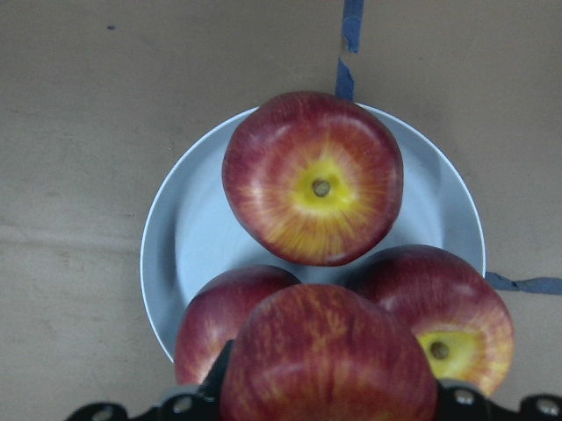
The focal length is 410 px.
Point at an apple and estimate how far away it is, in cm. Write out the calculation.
Position in the image: (313, 171)
Opposite edges: (251, 114), (379, 241)
Apparent size = sqrt((379 - 251)^2 + (241 - 114)^2) = 180 px
Actual size ≈ 7.6 cm
Distance from the camera = focal length * actual size / apparent size = 410 * 7.6 / 180 = 17.3 cm
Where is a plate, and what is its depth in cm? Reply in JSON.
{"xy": [194, 239], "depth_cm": 22.6}
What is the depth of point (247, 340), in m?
0.115
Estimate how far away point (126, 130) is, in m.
0.224
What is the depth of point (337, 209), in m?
0.163
